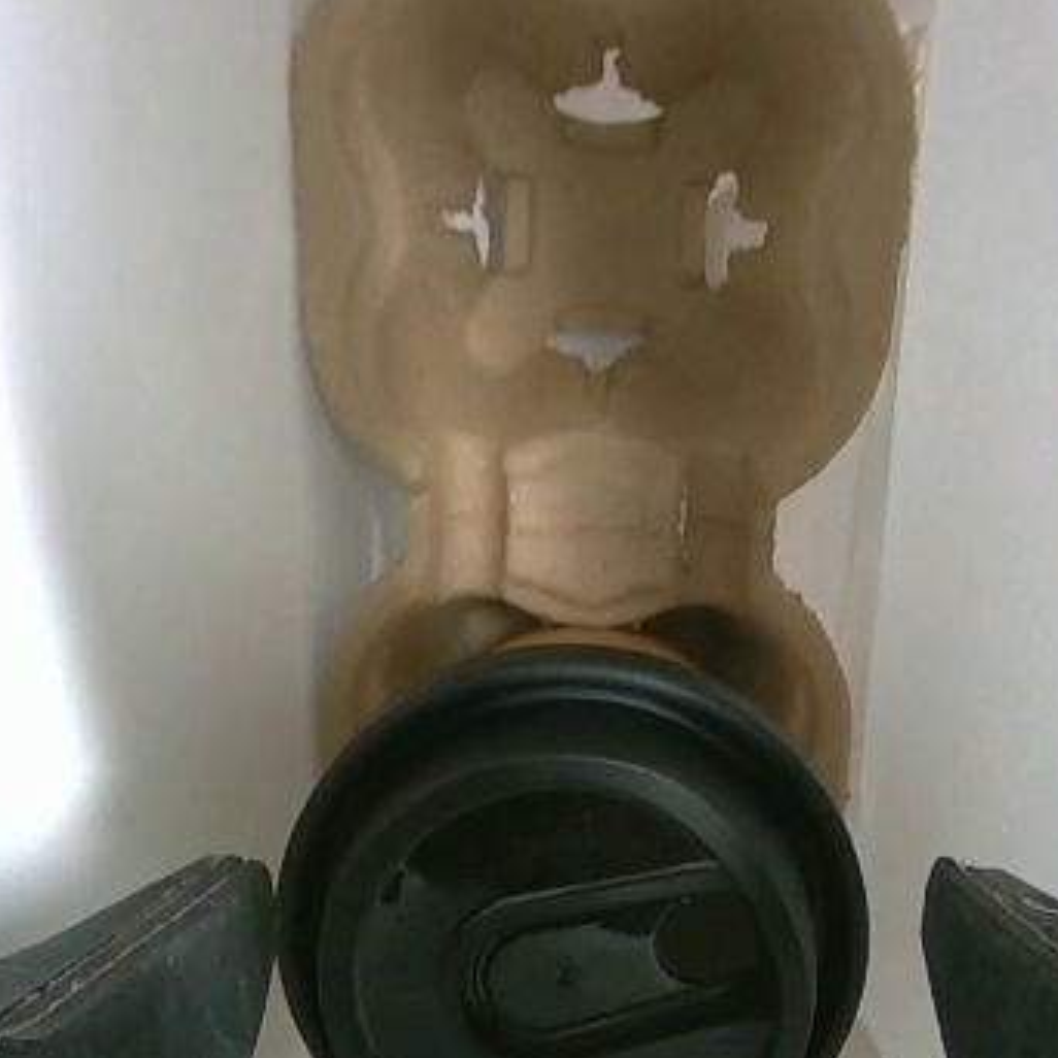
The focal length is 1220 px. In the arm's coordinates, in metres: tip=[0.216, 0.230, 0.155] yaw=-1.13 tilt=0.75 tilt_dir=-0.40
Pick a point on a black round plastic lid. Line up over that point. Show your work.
Black round plastic lid: pixel (576, 907)
Going straight down, the gripper lands at: (576, 833)
Offset right in the image ≈ -0.010 m
Offset up in the image ≈ 0.002 m
Image right, in the arm's axes = (cos(yaw), sin(yaw)) = (cos(-1.13), sin(-1.13)) = (0.427, -0.904)
Image up, in the arm's axes = (-sin(yaw), cos(yaw)) = (0.904, 0.427)
Move = offset right × image right + offset up × image up = -0.010 × (0.427, -0.904) + 0.002 × (0.904, 0.427) = (-0.002, 0.010) m
New position = tip + move = (0.216, 0.230) + (-0.002, 0.010) = (0.214, 0.240) m
Length of the move = √((-0.002)² + 0.010²) = 0.010 m
Lined up already (within 0.02 m)? 0.010 < 0.02, so yes
